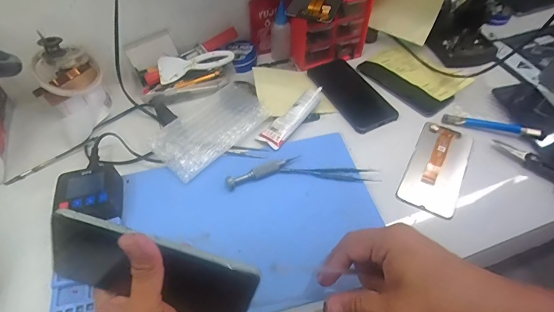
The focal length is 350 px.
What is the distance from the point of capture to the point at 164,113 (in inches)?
20.82

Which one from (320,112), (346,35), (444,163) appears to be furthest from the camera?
(346,35)

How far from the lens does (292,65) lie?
0.643 meters

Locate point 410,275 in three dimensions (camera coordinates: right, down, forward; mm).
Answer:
(107, 96, 278)

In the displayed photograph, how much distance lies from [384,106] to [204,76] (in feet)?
1.006

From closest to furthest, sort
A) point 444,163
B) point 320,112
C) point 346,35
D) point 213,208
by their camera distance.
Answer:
point 213,208 → point 444,163 → point 320,112 → point 346,35

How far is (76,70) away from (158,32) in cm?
14.4

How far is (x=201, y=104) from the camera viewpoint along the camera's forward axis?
53.4cm

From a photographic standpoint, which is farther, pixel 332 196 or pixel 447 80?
pixel 447 80

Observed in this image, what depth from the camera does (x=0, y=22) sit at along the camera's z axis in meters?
0.554

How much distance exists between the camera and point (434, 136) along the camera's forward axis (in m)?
0.522

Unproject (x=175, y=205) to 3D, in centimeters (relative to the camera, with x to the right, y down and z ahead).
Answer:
(-12.8, 6.3, 43.9)

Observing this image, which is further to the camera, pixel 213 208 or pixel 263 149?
pixel 263 149

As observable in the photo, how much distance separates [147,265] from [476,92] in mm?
600

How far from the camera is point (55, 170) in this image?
48.7cm

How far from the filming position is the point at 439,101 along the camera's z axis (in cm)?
55.8

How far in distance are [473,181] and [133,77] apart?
0.557 metres

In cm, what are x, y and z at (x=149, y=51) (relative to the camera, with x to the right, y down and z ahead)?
(-21.9, -17.9, 59.4)

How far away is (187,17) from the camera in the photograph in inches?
22.98

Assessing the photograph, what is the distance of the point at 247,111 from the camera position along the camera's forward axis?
1.711 feet

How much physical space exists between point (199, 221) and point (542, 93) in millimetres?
614

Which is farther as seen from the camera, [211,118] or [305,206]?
[211,118]

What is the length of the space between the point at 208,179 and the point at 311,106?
0.190 m
